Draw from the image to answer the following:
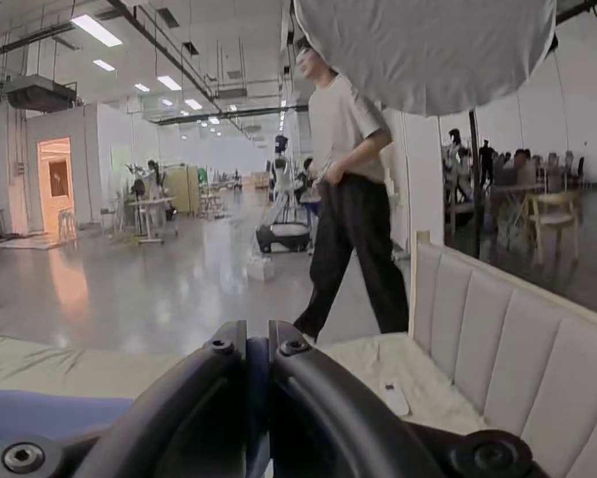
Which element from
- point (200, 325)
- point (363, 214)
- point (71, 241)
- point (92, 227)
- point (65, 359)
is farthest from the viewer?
point (92, 227)

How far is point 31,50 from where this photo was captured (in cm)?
494.2

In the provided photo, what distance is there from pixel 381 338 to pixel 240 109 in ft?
24.79

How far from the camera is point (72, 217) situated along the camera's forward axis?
19.431ft

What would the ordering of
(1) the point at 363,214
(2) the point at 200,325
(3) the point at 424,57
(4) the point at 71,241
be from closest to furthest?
(3) the point at 424,57, (1) the point at 363,214, (2) the point at 200,325, (4) the point at 71,241

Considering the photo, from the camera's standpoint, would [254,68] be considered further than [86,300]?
Yes

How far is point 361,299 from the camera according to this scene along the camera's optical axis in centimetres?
270.2

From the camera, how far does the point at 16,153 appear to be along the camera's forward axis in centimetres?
547.6

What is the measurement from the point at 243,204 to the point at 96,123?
12.821 feet

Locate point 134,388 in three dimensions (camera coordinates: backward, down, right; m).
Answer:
(-0.882, 0.494, -0.496)

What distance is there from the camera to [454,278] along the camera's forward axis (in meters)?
0.85

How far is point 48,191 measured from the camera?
6.07 meters

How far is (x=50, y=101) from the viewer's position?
5.29 m

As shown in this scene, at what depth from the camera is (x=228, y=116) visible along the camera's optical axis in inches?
281.01

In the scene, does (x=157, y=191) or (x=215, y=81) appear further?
(x=215, y=81)

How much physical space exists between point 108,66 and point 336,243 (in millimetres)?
7818

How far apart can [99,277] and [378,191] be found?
11.496 feet

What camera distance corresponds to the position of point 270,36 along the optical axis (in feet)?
23.98

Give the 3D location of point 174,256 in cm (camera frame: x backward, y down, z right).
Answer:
(-442.2, 28.3, -174.9)

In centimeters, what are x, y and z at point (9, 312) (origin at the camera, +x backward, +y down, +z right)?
(-227.0, 85.1, -272.6)

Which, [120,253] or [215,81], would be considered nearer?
[120,253]

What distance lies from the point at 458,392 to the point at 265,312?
192.4cm

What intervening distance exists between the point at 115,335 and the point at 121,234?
4.44m
